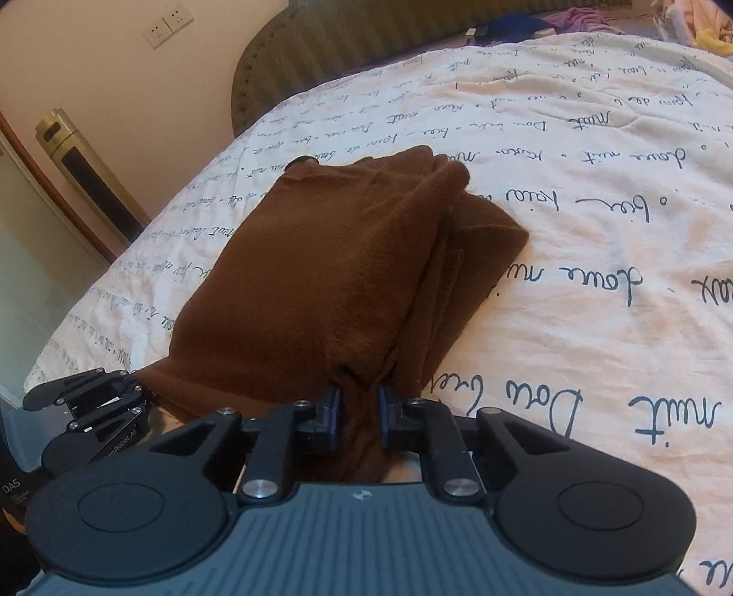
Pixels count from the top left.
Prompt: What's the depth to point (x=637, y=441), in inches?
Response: approx. 3.7 inches

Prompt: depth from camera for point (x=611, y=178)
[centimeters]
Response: approx. 17.9 centimeters

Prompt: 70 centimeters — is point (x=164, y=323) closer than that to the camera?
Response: yes

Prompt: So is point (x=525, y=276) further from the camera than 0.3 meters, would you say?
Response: no

